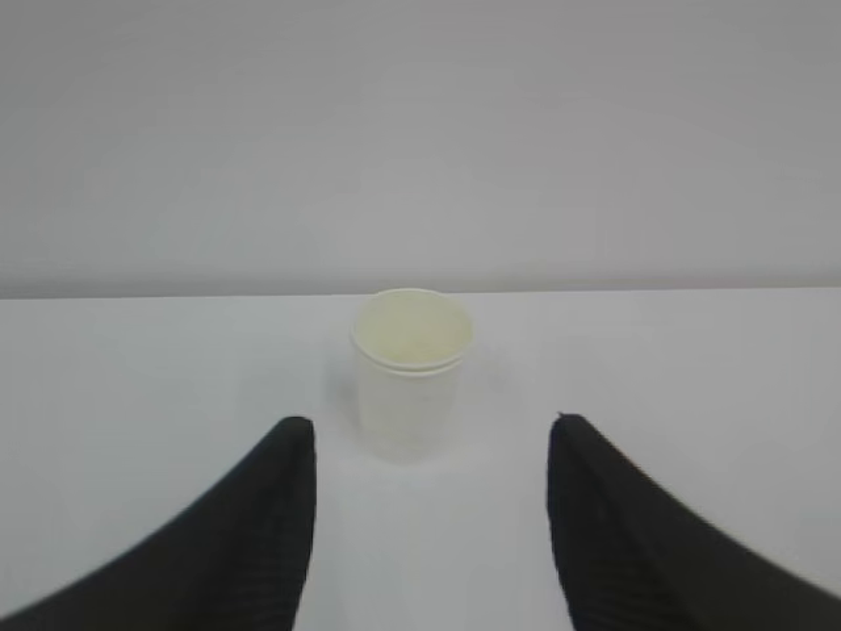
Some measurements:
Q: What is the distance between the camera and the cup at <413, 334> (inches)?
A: Looks like 15.3 inches.
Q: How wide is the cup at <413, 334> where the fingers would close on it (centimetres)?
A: It's about 5.9 centimetres across.
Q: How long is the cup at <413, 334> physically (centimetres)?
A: It measures roughly 10.0 centimetres.
